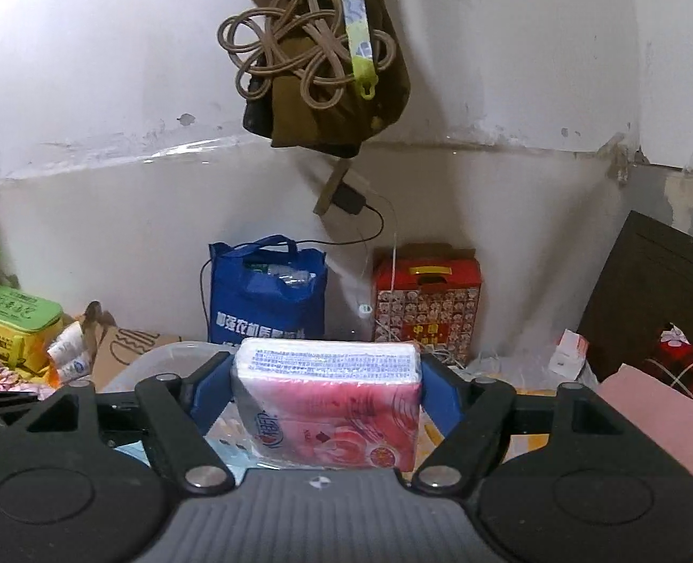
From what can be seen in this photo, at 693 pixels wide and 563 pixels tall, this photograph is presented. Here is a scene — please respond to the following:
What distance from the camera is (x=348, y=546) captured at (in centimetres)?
4.3

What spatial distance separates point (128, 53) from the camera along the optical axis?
69.3 cm

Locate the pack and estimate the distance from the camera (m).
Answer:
(331, 408), 0.119 m

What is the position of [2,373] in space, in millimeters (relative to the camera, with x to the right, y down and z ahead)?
(-835, 241, 684)

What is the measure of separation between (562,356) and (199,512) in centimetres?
110.3

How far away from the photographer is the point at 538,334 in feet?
3.588

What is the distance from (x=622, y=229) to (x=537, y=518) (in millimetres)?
1183

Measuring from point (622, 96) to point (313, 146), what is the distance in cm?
89.2

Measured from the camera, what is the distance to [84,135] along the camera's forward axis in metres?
0.751

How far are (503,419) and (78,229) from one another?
104.6cm

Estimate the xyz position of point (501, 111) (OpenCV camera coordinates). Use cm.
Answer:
(37.1, -39.7, 83.2)

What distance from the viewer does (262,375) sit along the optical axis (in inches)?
4.66

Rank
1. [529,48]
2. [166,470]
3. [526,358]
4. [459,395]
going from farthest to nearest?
[526,358], [529,48], [459,395], [166,470]

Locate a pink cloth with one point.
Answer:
[667, 432]

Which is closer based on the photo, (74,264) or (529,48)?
(529,48)

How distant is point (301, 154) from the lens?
0.833 meters

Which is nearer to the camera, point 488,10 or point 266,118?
point 266,118

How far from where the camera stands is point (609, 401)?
642 mm

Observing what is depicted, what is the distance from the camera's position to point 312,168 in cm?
84.7
